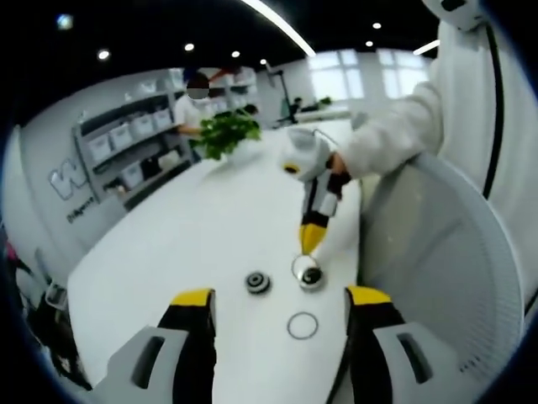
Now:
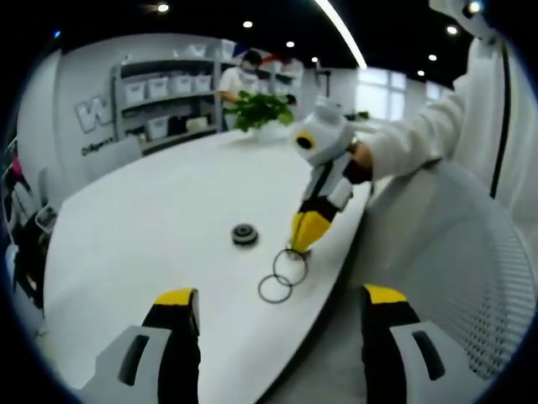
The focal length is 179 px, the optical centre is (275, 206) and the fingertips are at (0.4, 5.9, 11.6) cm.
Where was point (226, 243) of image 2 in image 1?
[243, 295]
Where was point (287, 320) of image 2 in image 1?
[321, 349]
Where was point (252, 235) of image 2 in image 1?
[264, 282]
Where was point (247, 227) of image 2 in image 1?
[258, 275]
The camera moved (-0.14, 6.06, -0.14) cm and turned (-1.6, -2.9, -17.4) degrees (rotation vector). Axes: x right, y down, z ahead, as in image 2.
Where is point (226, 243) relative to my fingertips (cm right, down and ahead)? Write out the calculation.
Same point in image 1: (243, 295)
Lens distortion: too large to triangulate
Depth by eye ≈ 28.7 cm
Right of the camera ≈ -8.2 cm
Down from the camera ≈ 6.1 cm
Offset = (right, down, depth) - fingertips = (-8.2, 6.1, 28.7) - (0.4, 5.9, 11.6) = (-8.6, 0.2, 17.1) cm
Between the fingers? no
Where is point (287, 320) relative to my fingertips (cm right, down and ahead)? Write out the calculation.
Same point in image 1: (321, 349)
Lens distortion: too large to triangulate
Depth by eye ≈ 17.8 cm
Right of the camera ≈ 1.4 cm
Down from the camera ≈ 13.2 cm
Offset = (right, down, depth) - fingertips = (1.4, 13.2, 17.8) - (0.4, 5.9, 11.6) = (1.0, 7.3, 6.2) cm
Between the fingers? no
